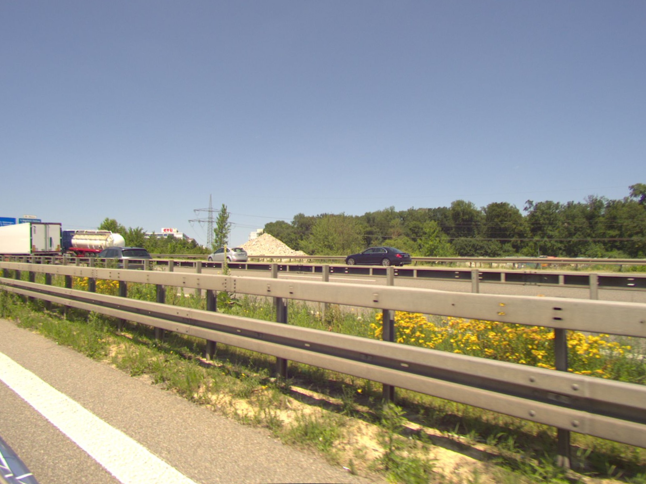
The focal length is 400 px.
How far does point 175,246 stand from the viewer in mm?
65321

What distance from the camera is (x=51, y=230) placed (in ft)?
119

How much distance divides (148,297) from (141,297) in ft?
0.52

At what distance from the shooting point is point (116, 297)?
35.9ft

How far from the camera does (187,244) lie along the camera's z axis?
2419 inches

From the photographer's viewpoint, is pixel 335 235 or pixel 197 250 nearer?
pixel 197 250

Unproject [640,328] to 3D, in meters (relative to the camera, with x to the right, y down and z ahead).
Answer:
(1.74, 0.46, 2.27)

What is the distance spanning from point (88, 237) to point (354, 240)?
4485 centimetres

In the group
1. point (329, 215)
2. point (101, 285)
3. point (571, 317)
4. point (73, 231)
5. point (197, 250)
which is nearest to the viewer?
point (571, 317)

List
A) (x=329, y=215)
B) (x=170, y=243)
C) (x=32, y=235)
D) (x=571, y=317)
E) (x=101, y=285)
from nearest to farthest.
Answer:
(x=571, y=317) < (x=101, y=285) < (x=32, y=235) < (x=170, y=243) < (x=329, y=215)

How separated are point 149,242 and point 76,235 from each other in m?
26.0

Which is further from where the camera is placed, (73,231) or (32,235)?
(73,231)

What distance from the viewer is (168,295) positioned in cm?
979

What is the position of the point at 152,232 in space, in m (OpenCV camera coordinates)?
(-30.57, -1.75, 71.19)

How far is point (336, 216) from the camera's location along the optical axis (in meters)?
71.3

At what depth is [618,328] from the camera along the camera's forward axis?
234 cm

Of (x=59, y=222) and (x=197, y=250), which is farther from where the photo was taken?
(x=197, y=250)

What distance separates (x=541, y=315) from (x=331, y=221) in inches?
2612

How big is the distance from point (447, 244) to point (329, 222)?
24309 millimetres

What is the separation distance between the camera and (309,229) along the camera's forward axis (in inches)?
2721

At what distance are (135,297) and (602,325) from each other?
428 inches

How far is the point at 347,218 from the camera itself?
242 feet

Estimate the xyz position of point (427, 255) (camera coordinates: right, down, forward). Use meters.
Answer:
(6.68, 0.83, 26.11)
